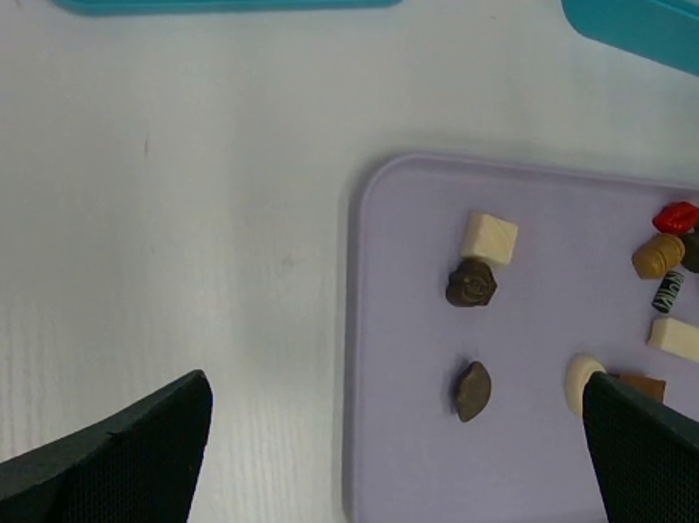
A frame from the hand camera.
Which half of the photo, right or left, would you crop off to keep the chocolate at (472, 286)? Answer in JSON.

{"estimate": "left"}

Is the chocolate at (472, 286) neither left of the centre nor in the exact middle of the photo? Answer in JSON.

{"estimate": "yes"}

